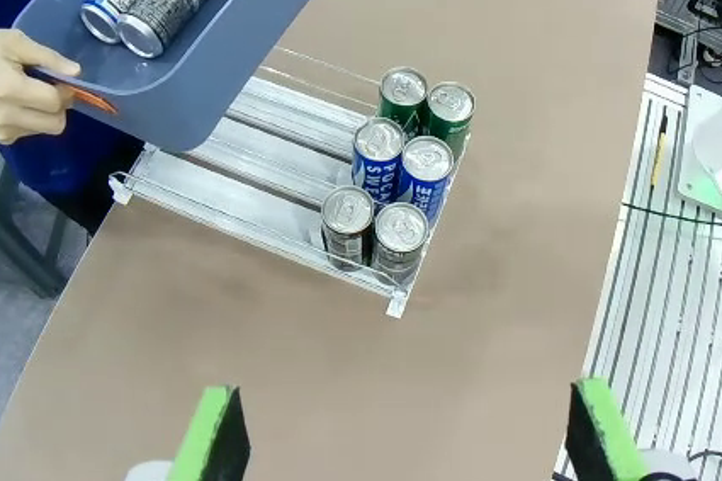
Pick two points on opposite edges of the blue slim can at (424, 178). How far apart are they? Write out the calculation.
Actual span ≈ 5.1 cm
Edges: (400, 171), (448, 185)
Span in pixels = √((448 − 400)² + (185 − 171)²) = 50 px
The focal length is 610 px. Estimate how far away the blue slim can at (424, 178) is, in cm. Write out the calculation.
Distance = focal length × actual span ÷ span in pixels = 610 × 5.1 ÷ 50 = 62.2 cm
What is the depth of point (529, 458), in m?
0.620
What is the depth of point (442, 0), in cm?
89.4
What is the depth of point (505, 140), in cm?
79.4
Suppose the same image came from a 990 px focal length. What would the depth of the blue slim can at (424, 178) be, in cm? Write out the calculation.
Distance = focal length × actual span ÷ span in pixels = 990 × 5.1 ÷ 50 = 101.0 cm
